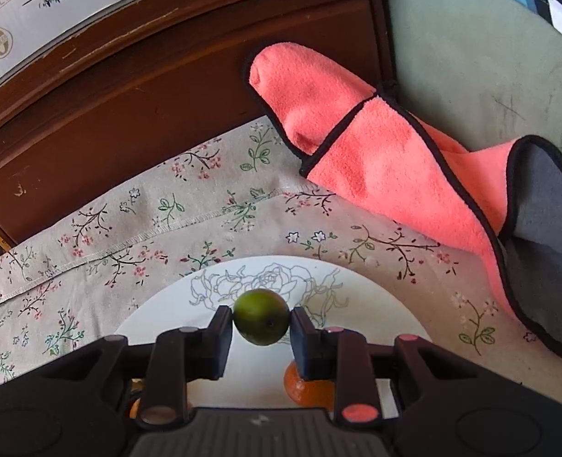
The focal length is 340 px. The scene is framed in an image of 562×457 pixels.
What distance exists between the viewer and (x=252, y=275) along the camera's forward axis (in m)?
0.21

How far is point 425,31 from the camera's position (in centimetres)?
23.1

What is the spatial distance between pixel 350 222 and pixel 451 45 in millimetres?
161

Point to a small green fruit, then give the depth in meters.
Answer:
[261,322], 0.132 meters

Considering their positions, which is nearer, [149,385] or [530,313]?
[149,385]

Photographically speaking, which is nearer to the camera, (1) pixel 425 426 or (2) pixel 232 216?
(1) pixel 425 426

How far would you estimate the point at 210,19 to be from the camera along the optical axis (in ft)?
0.73

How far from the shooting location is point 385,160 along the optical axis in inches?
9.54

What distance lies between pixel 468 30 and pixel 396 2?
93mm

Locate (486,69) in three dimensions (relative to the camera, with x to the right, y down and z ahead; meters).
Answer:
(0.143, -0.109, 0.187)

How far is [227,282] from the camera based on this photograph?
0.700ft

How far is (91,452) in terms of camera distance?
0.04 meters

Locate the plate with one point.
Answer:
(379, 297)

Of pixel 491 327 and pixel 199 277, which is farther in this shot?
pixel 199 277

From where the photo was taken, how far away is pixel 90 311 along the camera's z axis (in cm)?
23.4

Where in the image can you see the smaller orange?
(300, 389)

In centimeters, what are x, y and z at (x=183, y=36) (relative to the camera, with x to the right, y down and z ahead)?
(-7.3, -14.8, 22.6)

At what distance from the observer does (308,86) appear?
244 millimetres

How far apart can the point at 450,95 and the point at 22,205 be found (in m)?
0.41

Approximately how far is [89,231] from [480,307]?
30.5cm
